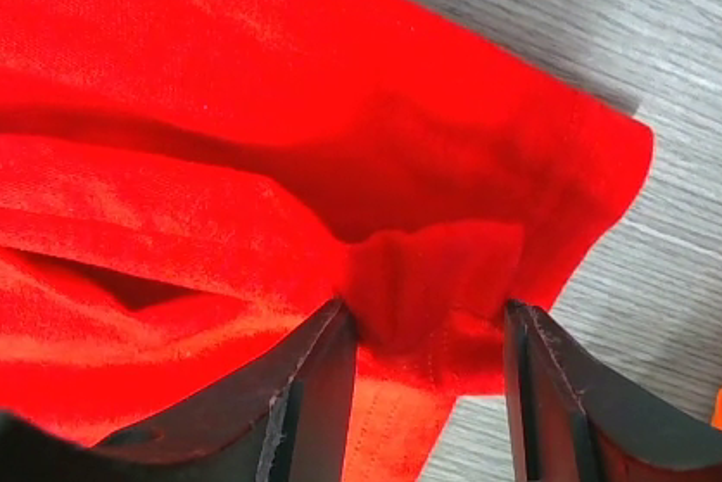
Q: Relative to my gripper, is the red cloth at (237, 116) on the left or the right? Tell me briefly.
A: Left.
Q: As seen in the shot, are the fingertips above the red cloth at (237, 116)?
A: No.
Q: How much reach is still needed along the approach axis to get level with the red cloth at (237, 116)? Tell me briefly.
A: Estimated 2.9 centimetres.
